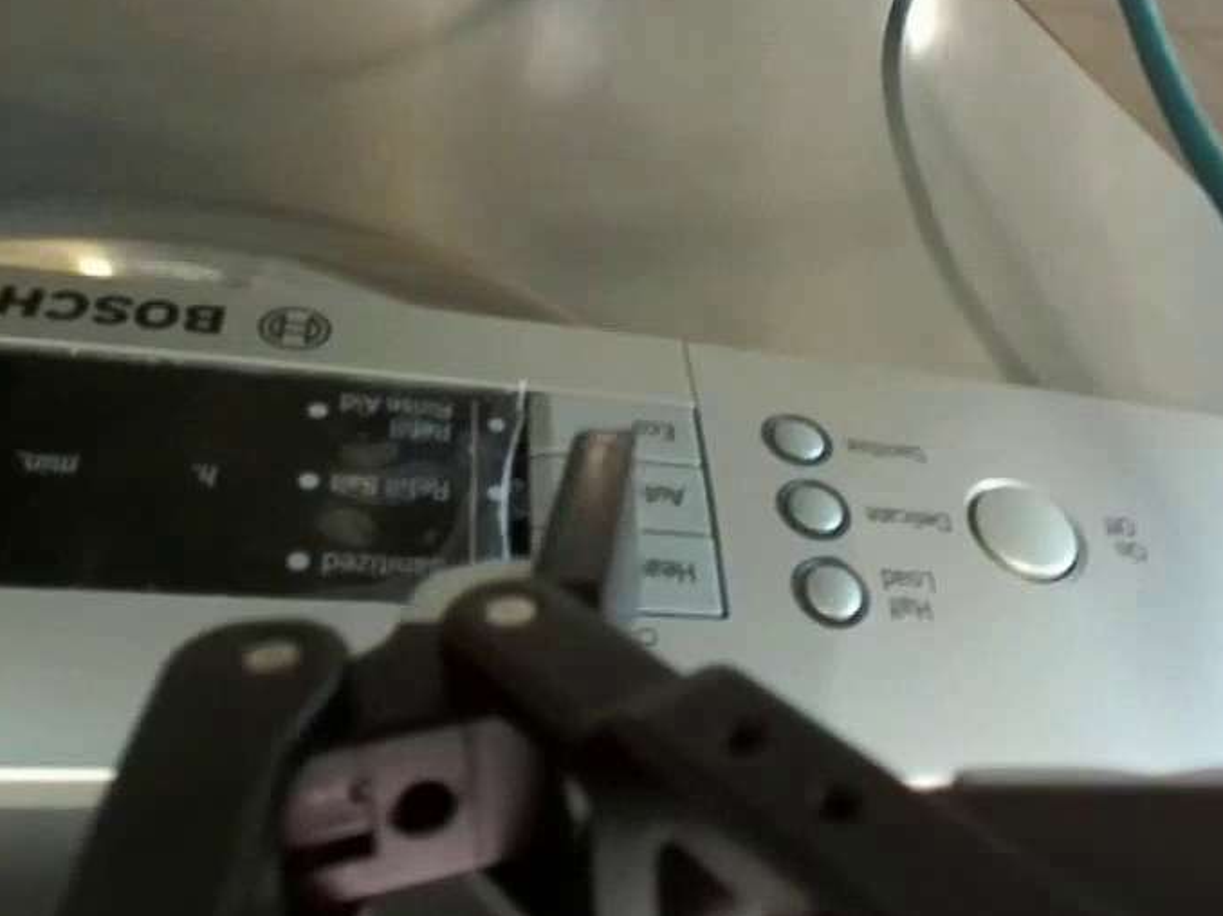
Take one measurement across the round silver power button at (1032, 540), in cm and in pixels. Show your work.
Actual size ≈ 2.2 cm
Edges: (978, 486), (1066, 574)
Apparent size = √((1066 - 978)² + (574 - 486)²) = 124 px
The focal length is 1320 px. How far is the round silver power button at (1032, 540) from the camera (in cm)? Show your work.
Depth = focal length · actual size / apparent size = 1320 · 2.2 / 124 = 23.4 cm
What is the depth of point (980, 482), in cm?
24.4
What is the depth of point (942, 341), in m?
0.325
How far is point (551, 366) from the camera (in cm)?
23.6
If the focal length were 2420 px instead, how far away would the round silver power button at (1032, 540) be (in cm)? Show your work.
Depth = focal length · actual size / apparent size = 2420 · 2.2 / 124 = 42.9 cm
